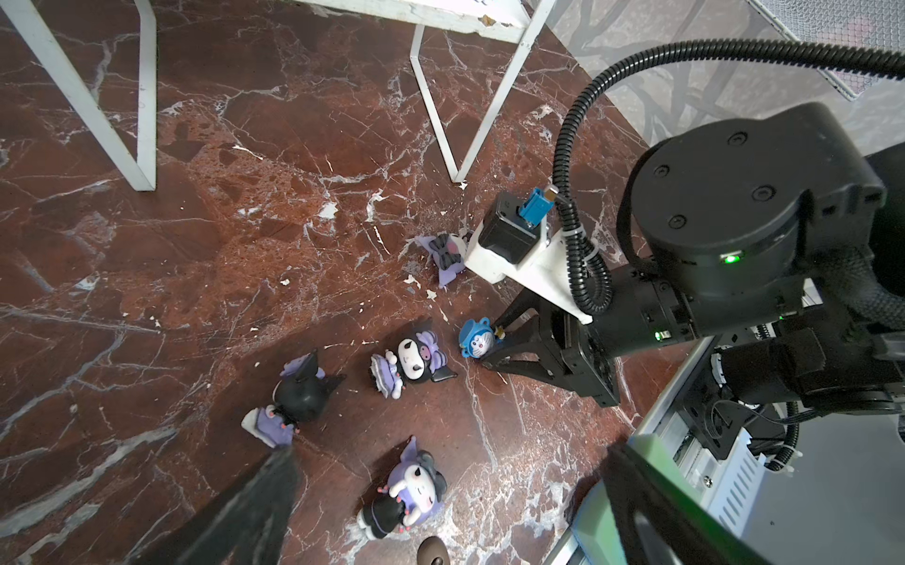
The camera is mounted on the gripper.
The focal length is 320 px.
**Distance-wise, which is closer to the fingertips: the blue-headed toy located at 479,338 or the purple toy located at 410,499?**
purple toy

